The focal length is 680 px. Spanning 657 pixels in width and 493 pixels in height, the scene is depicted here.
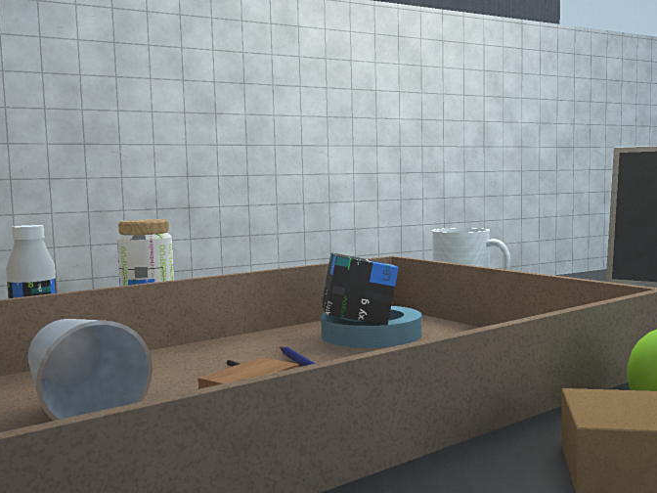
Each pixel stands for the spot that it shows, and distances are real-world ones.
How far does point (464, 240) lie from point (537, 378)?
0.491 meters

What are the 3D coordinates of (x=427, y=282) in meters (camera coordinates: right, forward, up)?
(0.129, 0.872, -0.046)

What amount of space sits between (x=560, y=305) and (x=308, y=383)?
16.02 inches

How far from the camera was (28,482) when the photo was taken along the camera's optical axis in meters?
0.307

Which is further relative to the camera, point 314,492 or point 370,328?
point 370,328

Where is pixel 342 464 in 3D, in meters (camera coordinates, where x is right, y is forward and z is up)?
(0.009, 0.407, -0.131)

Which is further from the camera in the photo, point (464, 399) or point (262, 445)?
point (464, 399)

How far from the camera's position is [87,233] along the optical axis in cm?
113.8

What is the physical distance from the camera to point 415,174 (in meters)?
1.413

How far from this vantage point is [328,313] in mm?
711

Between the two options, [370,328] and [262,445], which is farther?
[370,328]

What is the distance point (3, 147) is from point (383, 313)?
70.3 cm

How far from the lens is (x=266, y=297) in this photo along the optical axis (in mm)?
821

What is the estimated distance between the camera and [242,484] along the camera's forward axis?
1.210 ft

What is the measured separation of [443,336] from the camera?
17.97 inches

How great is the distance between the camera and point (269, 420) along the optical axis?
375 mm

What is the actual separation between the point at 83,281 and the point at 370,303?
24.40 inches
